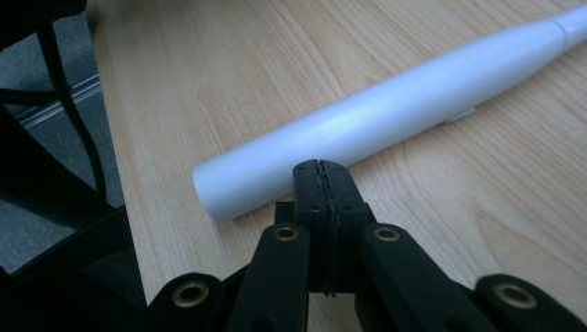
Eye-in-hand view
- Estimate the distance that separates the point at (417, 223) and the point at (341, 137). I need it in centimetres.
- Approximately 4.3 centimetres
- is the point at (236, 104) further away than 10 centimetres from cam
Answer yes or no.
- Yes
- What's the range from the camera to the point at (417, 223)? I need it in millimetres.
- Approximately 111 millimetres
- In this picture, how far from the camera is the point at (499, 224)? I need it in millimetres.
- Approximately 106 millimetres
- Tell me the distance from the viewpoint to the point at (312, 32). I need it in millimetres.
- Approximately 161 millimetres
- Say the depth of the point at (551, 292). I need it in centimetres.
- Approximately 9.5 centimetres
